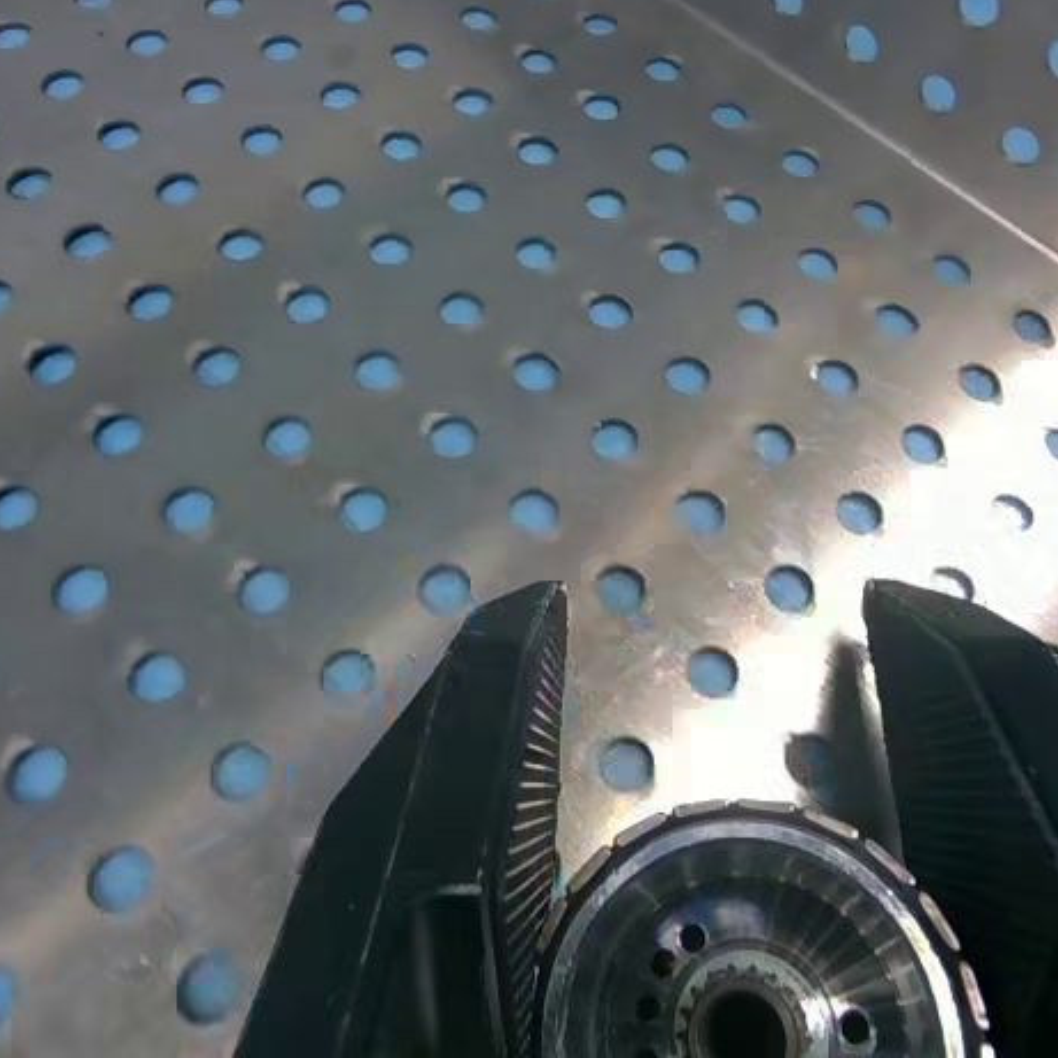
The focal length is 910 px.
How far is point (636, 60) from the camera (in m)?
0.160
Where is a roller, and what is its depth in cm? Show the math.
Location: (753, 942)
Edge pixels: (556, 929), (948, 929)
Apparent size = 948 - 556 = 392 px
Actual size ≈ 3.2 cm
Depth = focal length · actual size / apparent size = 910 · 3.2 / 392 = 7.4 cm
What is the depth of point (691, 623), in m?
0.117
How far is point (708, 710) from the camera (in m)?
0.112
